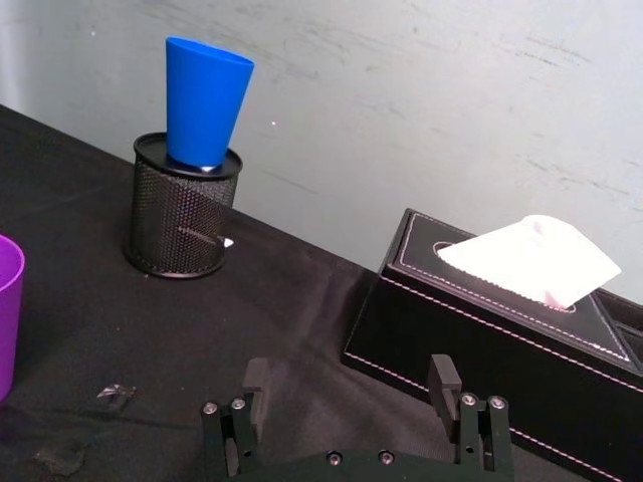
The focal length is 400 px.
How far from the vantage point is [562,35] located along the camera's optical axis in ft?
1.691

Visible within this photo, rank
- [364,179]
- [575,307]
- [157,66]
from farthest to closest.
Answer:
[157,66] > [364,179] > [575,307]

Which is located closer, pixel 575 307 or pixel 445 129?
pixel 575 307

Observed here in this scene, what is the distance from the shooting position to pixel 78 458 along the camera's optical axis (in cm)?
19.1

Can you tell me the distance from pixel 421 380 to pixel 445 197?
1.365 ft

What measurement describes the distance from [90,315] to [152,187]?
0.100 metres

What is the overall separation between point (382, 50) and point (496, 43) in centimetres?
16.0

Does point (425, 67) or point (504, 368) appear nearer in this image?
point (504, 368)

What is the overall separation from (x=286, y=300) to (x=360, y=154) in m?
0.386

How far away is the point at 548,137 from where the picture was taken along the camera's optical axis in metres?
0.563

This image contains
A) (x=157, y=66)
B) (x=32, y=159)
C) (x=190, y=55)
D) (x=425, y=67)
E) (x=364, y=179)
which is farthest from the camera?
(x=157, y=66)

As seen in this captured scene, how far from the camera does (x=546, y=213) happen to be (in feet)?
1.968

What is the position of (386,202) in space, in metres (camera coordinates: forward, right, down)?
(0.683, 0.113, -0.068)

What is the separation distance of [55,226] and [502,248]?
0.374 m

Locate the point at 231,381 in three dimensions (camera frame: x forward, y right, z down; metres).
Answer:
(0.259, -0.059, 0.092)

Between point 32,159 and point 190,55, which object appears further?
point 32,159

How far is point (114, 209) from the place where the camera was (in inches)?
15.44

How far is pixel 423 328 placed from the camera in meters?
0.275

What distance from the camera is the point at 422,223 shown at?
35.0 cm

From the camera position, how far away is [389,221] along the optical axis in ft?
2.280

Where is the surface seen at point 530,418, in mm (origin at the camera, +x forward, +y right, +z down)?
(274, 147, 124)

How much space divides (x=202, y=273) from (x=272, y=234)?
121mm

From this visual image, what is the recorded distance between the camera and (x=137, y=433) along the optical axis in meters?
0.211
